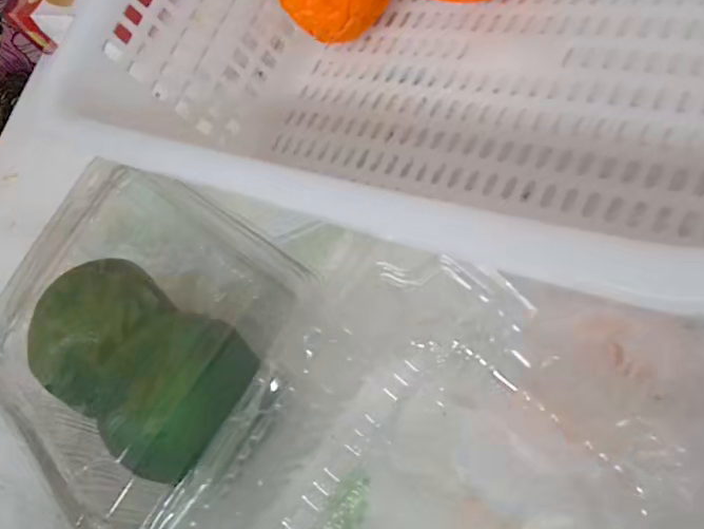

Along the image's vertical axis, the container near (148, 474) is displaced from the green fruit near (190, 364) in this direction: down.
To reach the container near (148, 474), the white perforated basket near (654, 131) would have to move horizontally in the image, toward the left.
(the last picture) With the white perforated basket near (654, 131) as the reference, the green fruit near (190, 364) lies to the left in the picture.
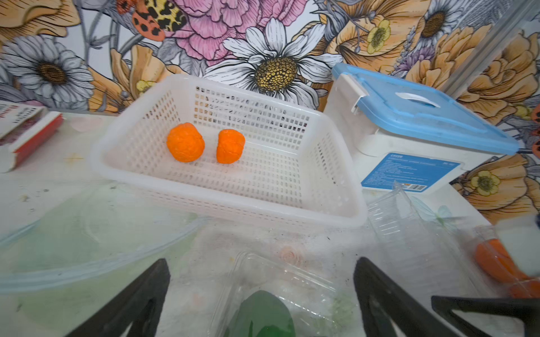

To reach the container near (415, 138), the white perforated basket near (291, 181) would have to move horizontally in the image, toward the right.
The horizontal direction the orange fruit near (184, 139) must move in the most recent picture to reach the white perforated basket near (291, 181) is right.
